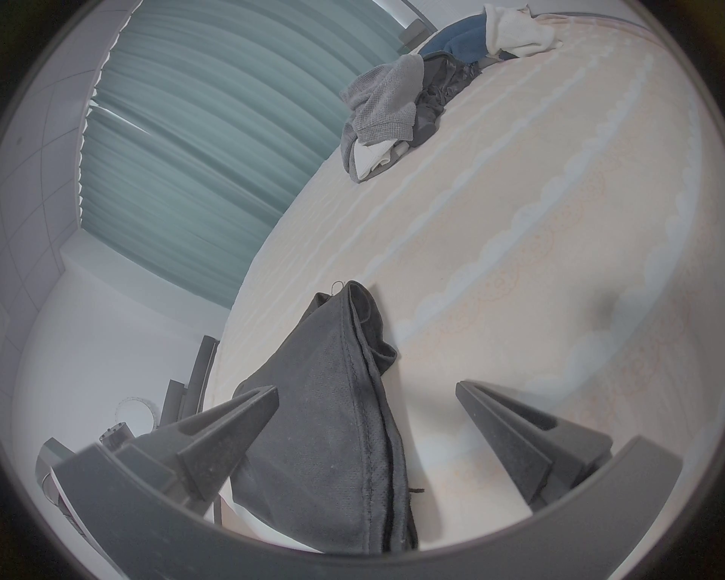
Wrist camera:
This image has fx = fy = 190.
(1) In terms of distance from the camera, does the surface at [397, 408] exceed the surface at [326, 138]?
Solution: no
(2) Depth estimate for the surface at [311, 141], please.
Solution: approx. 118.1 centimetres
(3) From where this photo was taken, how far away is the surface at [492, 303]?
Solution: approx. 9.3 centimetres
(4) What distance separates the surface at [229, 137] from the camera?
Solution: approx. 102.6 centimetres
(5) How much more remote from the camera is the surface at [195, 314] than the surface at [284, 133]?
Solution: approx. 87.2 centimetres
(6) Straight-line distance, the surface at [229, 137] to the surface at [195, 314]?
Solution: approx. 203.4 centimetres
